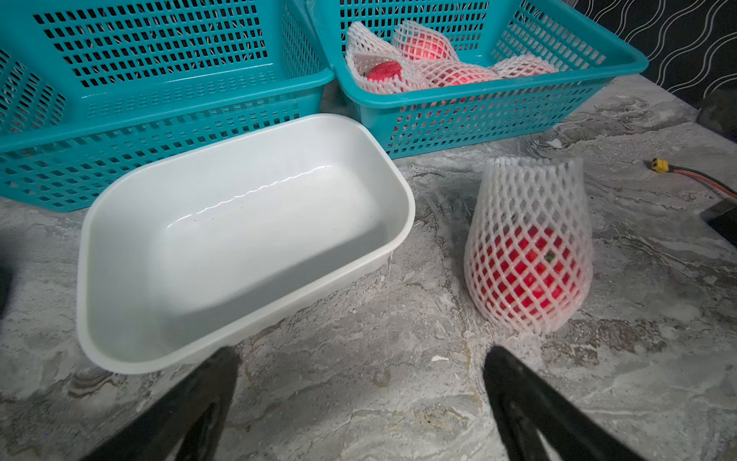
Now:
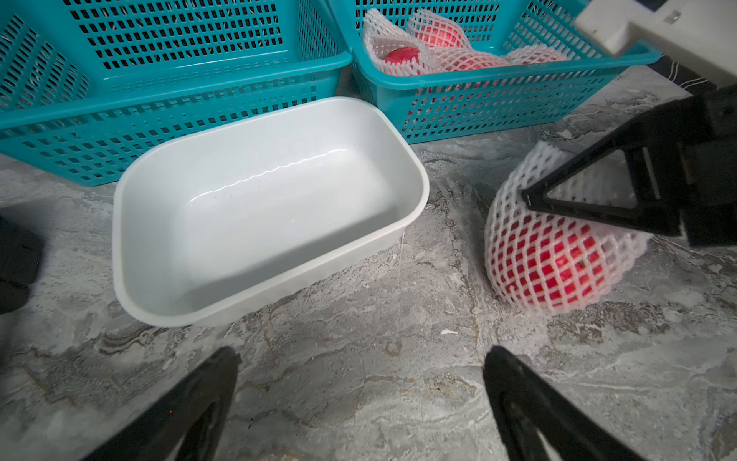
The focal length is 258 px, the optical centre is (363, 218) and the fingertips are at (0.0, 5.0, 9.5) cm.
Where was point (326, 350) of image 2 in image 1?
[310, 384]
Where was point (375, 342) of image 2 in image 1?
[363, 373]
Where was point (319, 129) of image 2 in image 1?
[303, 147]
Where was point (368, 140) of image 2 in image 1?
[354, 156]
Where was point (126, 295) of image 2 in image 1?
[89, 339]
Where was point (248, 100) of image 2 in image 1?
[229, 120]
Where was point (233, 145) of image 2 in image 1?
[214, 166]
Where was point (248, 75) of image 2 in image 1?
[229, 95]
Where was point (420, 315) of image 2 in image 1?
[409, 341]
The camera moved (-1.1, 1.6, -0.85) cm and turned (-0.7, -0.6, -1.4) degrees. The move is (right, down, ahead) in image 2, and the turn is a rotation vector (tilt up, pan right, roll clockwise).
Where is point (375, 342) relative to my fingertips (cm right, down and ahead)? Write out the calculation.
Same point in image 1: (363, 373)
Lens distortion: small, but non-square pixels can throw off triangulation
Depth ≈ 21.8 cm
Right of the camera ≈ 1.1 cm
Down from the camera ≈ 9.9 cm
From the fingertips = (right, down, depth) - fingertips = (1.1, 9.9, 21.8) - (0.0, 5.0, 9.5) = (1.1, 4.9, 12.3) cm
If I closed now, would that point be between the fingertips? no
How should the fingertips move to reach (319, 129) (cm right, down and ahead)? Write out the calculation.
Same point in image 1: (303, 147)
Lens distortion: small, but non-square pixels can throw off triangulation
Depth ≈ 29.2 cm
Right of the camera ≈ -5.0 cm
Down from the camera ≈ -9.3 cm
From the fingertips = (right, down, depth) - fingertips = (-5.0, -9.3, 29.2) - (0.0, 5.0, 9.5) = (-5.0, -14.3, 19.7) cm
If I closed now, would that point be between the fingertips? no
